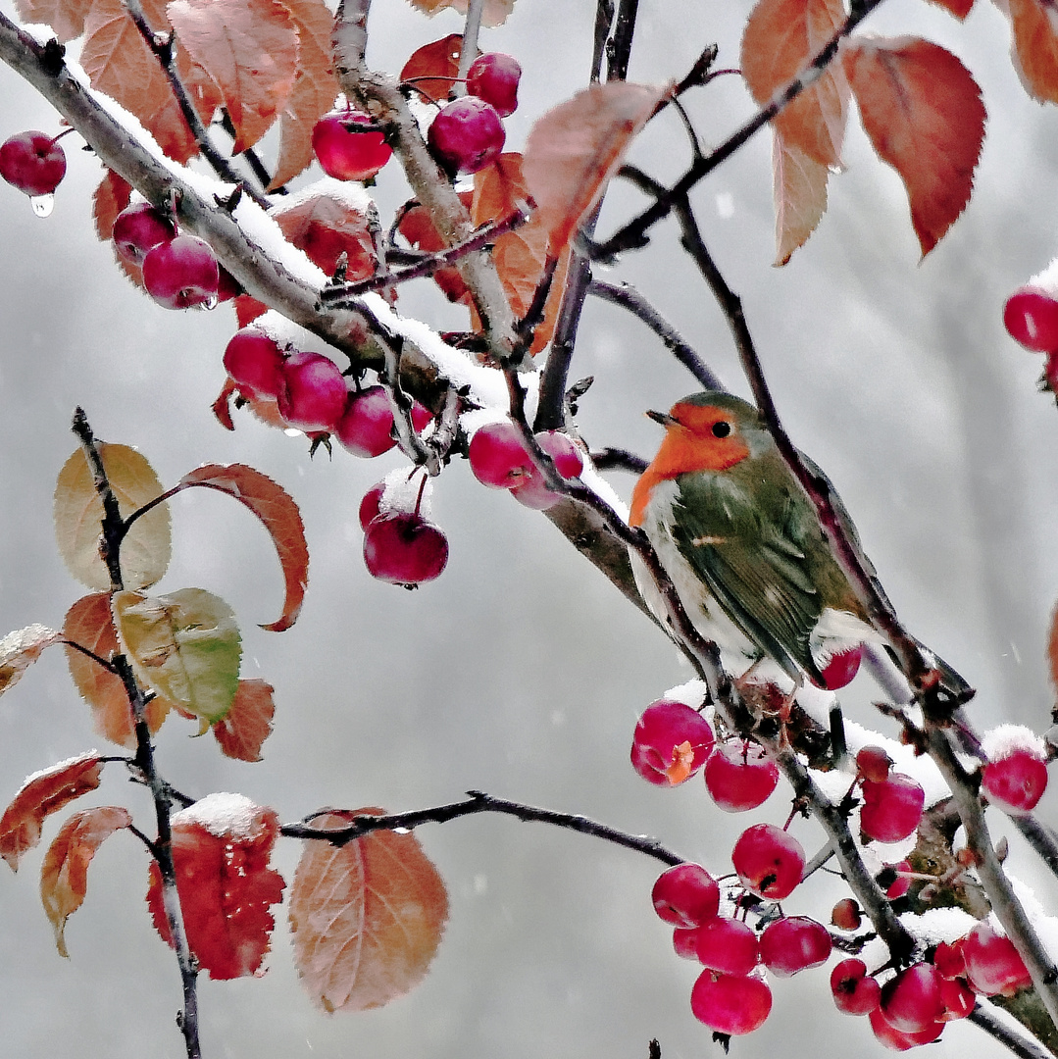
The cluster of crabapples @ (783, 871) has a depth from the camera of 43.5 centimetres.
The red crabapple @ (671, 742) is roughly 2.4 centimetres across.
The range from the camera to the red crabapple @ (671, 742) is 44.5 centimetres.
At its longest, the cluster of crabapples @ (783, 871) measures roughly 12.6 centimetres.
